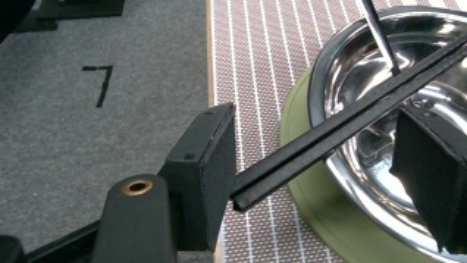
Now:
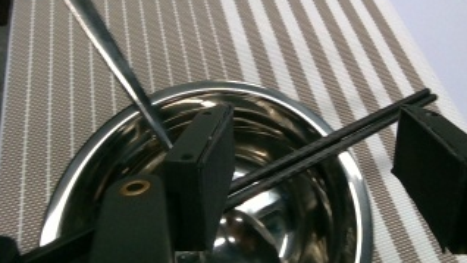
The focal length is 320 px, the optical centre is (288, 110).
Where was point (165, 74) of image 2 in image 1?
[341, 20]
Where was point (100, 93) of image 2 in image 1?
[288, 30]
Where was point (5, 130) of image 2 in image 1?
[215, 52]
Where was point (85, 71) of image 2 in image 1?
[273, 12]
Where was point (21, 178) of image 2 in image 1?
[232, 90]
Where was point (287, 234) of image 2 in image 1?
out of view
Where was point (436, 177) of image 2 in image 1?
on the gripper
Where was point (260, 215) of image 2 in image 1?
hidden
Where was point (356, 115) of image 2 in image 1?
out of view
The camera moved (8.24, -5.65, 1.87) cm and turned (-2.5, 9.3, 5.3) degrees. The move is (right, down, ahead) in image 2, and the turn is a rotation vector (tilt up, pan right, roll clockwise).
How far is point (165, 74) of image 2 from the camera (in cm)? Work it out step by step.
Match in image 1: (341, 20)
Lens distortion: small
With the camera's turn undone = (341, 20) rotated by (2.5, -9.3, -5.3) degrees = (280, 4)
Parallax in x = 280 - 165 = 115 px
Pixels from centre = 280 - 288 = -8 px
Depth = (focal length * move right - pixels from centre * move ahead) / parallax = (320 * 8.24 - (-8) * 1.87) / 115 = (2636.8 - (-14.96)) / 115 = 2651.76 / 115 = 23.1 cm
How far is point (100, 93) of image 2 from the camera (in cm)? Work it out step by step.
Match in image 1: (288, 30)
Lens distortion: small
With the camera's turn undone = (288, 30) rotated by (2.5, -9.3, -5.3) degrees = (227, 16)
Parallax in x = 227 - 100 = 127 px
Pixels from centre = 227 - 288 = -61 px
Depth = (focal length * move right - pixels from centre * move ahead) / parallax = (320 * 8.24 - (-61) * 1.87) / 127 = (2636.8 - (-114.07)) / 127 = 2750.87 / 127 = 21.7 cm
